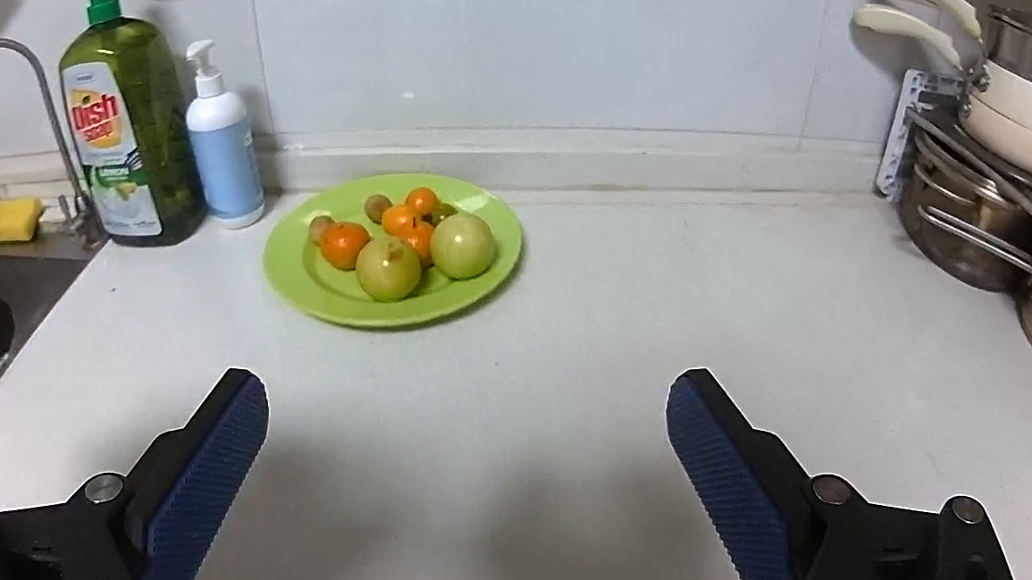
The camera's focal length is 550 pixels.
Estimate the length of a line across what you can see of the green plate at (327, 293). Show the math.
True size ≈ 22.0 cm
Edge pixels: (264, 250), (520, 250)
Apparent size = 520 - 264 = 256 px
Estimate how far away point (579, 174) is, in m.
0.57
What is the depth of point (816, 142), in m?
0.55
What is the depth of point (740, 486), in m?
0.08
